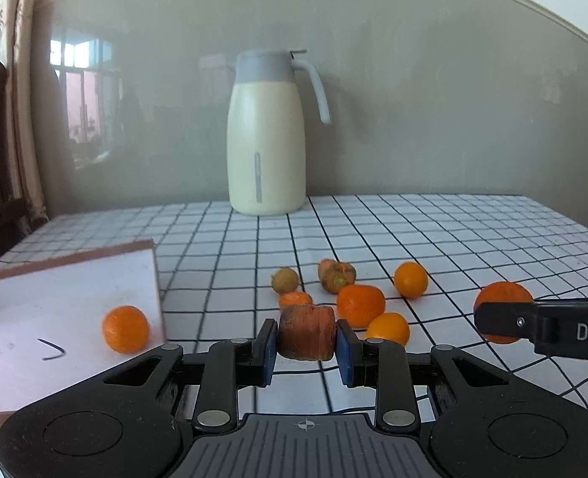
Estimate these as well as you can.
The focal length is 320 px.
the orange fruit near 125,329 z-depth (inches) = 8
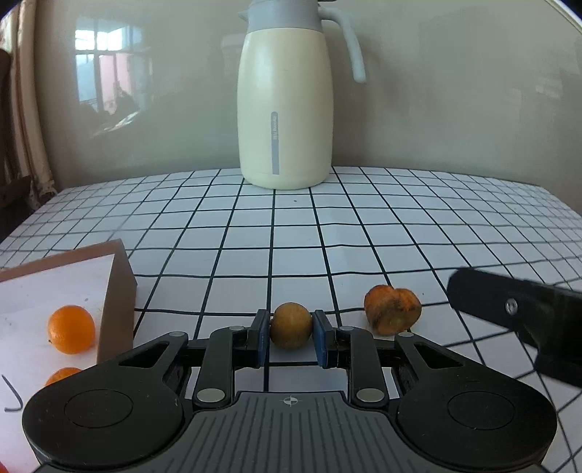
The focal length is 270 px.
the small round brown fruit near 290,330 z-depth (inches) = 5
